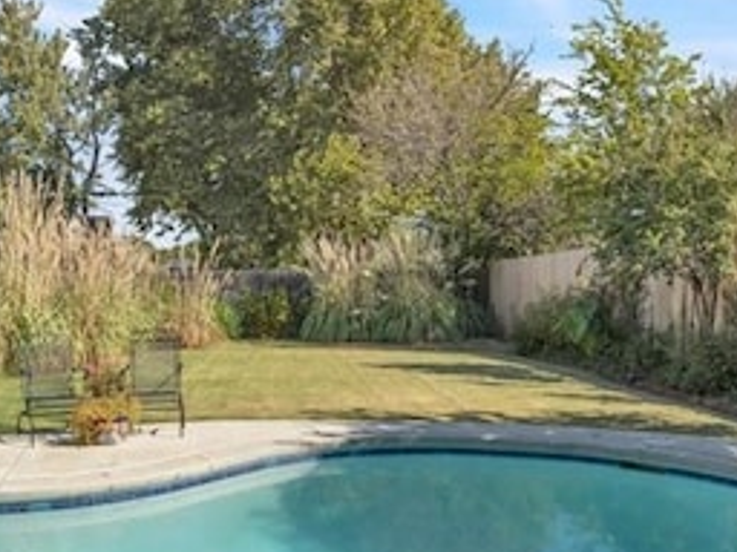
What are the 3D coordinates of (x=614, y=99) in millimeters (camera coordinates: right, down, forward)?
(3289, -2406, 14005)

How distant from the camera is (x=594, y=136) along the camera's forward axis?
1418cm

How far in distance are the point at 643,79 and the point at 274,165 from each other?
40.6 feet

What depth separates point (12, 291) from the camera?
10396mm

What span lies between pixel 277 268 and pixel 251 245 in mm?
2349

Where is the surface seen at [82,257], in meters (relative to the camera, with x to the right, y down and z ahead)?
(-3.20, -0.21, 10.76)

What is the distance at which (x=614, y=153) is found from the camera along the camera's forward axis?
1242 cm

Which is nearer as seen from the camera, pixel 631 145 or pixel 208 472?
pixel 208 472

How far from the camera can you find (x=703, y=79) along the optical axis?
12.9 m

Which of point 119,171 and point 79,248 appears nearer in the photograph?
point 79,248

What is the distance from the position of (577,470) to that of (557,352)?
719cm

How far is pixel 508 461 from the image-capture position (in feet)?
26.1

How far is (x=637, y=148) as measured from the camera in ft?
39.0

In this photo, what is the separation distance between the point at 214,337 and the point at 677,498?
10350mm

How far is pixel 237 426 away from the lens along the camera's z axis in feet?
27.7

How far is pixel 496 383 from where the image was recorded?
11564 millimetres

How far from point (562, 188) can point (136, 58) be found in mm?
15581

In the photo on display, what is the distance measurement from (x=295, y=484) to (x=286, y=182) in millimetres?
16035

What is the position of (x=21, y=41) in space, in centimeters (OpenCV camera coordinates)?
(-939, -635, 2593)

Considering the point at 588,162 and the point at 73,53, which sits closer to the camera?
the point at 588,162

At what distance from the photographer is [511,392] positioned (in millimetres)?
10847

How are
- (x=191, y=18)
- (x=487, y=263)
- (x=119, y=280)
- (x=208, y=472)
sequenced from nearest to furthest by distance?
1. (x=208, y=472)
2. (x=119, y=280)
3. (x=487, y=263)
4. (x=191, y=18)

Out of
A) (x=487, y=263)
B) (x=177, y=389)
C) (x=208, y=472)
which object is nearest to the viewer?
(x=208, y=472)
